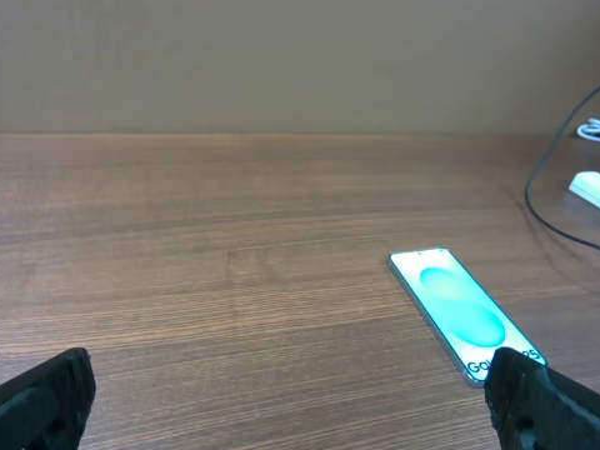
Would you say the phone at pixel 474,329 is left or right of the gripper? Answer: right
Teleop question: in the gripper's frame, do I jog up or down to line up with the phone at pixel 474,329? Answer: down
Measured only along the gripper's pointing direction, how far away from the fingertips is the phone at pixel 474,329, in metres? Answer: 0.187 metres
